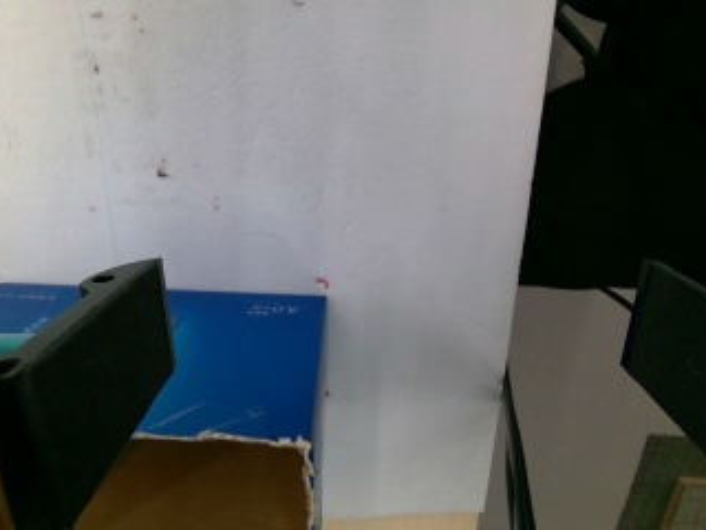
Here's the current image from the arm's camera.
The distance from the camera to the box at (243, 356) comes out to 10.6 inches.
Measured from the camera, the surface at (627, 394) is 46.6 inches away.
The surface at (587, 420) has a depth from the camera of 47.9 inches.
